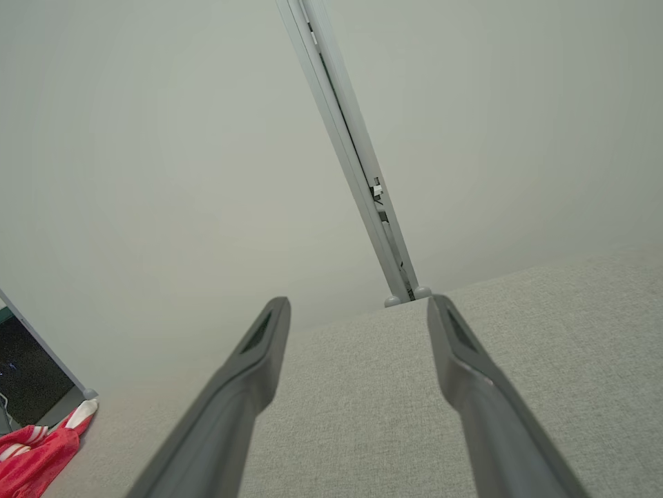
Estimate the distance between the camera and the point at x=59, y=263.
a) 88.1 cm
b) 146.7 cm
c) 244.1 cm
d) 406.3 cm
a) 88.1 cm
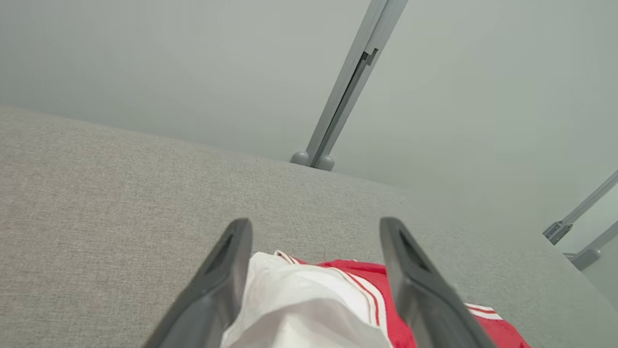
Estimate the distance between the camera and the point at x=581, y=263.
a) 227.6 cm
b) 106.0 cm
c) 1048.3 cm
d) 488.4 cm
b) 106.0 cm
